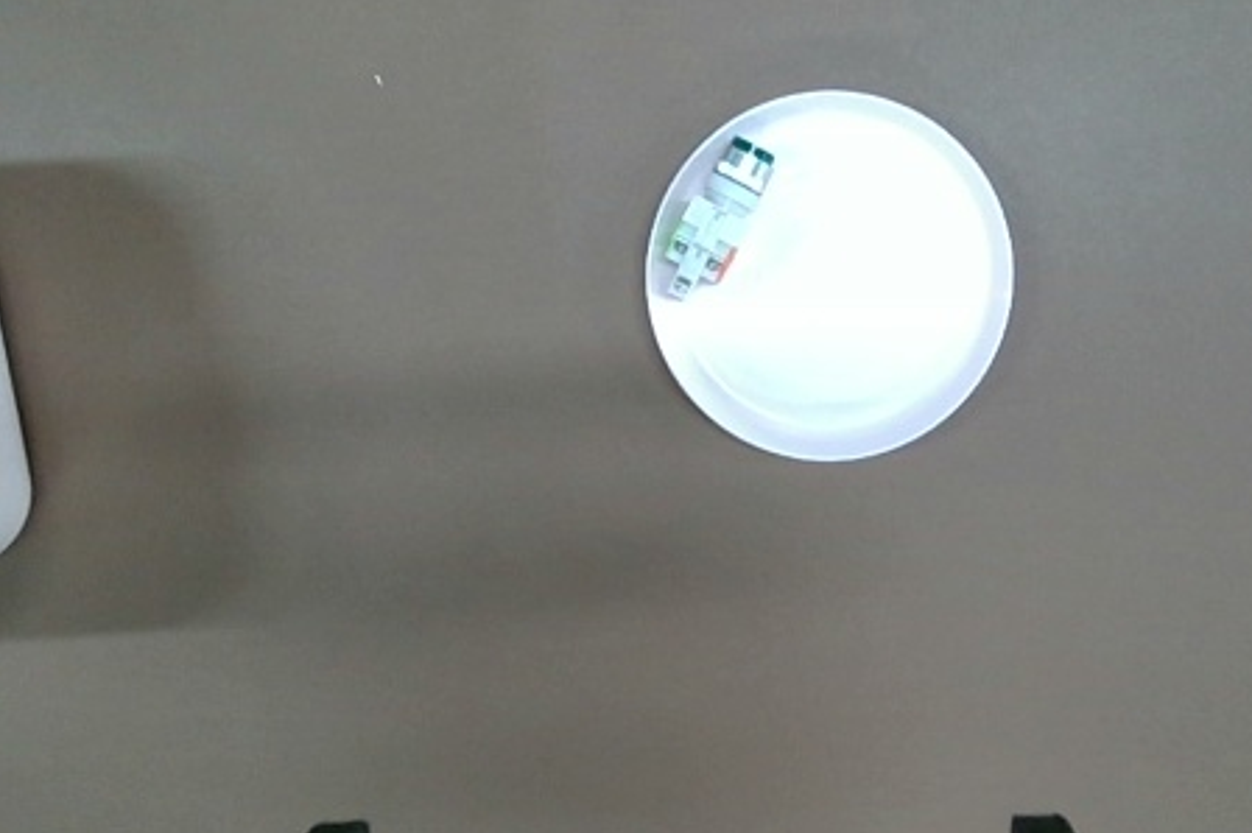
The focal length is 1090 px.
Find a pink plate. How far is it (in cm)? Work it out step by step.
Position in the image: (842, 345)
Edge pixels: (830, 90), (830, 462)
Apparent size = 462 - 90 = 372 px
Physical size ≈ 18.6 cm
Distance from the camera = focal length * physical size / apparent size = 1090 * 18.6 / 372 = 54.5 cm
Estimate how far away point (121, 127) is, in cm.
55.9
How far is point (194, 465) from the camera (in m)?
0.59
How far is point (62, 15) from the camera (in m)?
0.55
